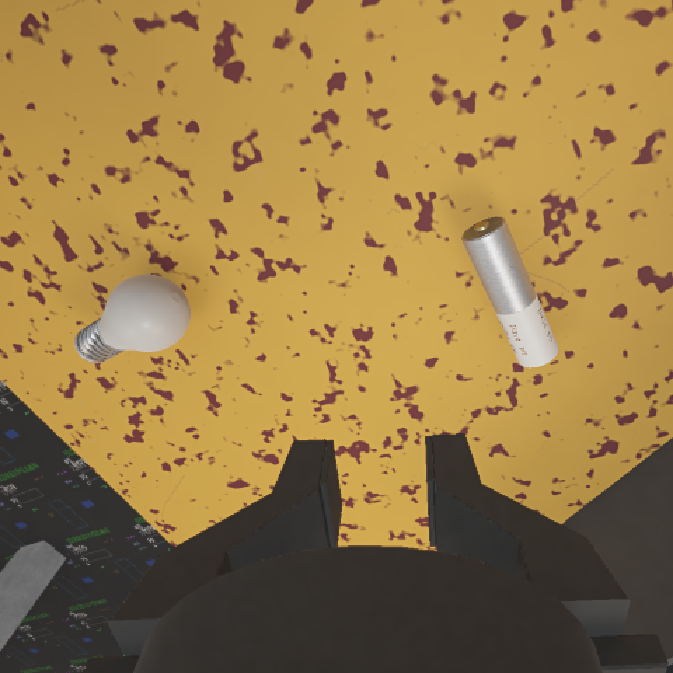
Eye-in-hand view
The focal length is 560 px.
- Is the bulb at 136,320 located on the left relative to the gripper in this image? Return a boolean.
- True
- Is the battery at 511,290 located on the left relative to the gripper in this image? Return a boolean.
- False
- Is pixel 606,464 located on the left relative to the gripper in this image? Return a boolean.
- False
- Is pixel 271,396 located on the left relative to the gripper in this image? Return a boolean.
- True
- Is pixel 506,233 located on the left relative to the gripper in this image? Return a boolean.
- False
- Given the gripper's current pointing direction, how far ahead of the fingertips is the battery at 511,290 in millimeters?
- Still 47 mm.
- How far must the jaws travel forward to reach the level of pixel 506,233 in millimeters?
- 50 mm ahead.
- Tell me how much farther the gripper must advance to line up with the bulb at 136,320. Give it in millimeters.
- The bulb at 136,320: 51 mm.
